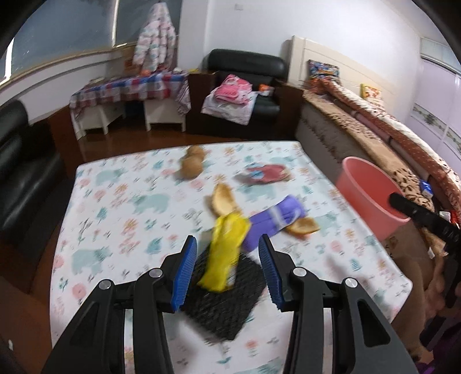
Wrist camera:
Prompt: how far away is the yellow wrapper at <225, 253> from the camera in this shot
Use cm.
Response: ~16.6 centimeters

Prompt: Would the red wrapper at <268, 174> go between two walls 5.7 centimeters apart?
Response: yes

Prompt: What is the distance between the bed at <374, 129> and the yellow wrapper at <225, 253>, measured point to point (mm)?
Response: ~1153 millimeters

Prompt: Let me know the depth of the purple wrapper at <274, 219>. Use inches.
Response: ~8.4 inches

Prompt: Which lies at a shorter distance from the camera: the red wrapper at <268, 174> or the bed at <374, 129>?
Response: the red wrapper

